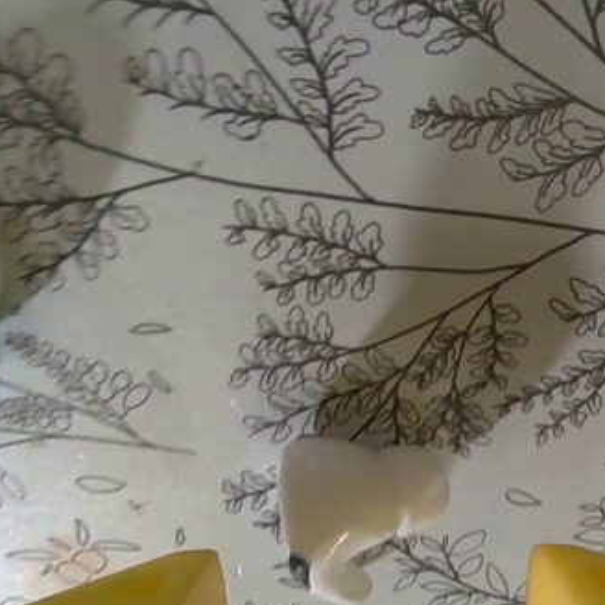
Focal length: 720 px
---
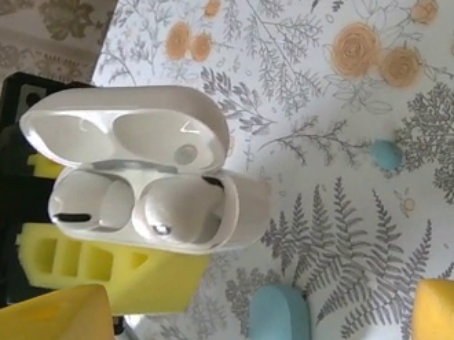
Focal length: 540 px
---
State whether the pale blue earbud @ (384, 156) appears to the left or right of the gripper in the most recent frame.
Right.
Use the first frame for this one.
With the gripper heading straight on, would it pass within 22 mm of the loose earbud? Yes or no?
Yes.
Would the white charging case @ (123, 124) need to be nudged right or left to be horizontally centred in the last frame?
Right.
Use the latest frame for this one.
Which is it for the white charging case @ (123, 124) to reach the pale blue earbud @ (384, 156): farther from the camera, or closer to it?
Farther.
